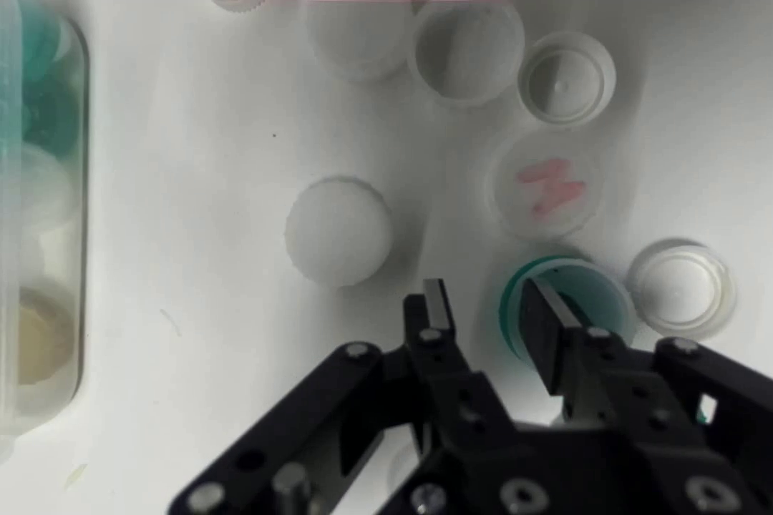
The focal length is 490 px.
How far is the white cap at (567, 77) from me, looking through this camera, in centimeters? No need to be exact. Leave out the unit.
17

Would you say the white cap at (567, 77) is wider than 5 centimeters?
nope

